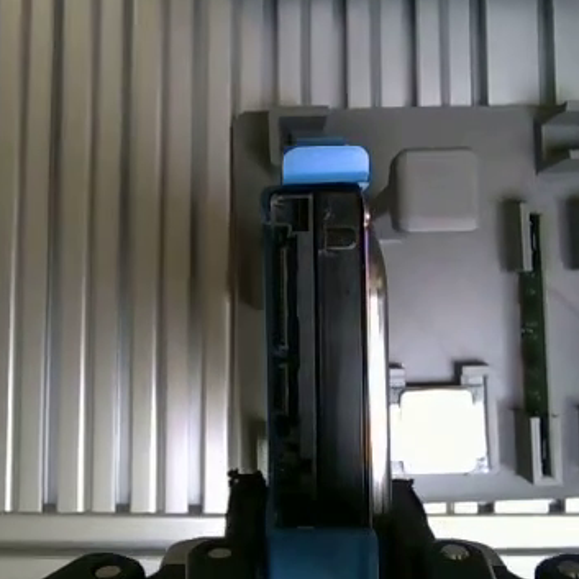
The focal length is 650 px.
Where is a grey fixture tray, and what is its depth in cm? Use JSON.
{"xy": [461, 176], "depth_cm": 21.4}
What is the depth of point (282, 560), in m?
0.11
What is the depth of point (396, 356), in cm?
34.6
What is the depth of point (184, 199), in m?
0.36
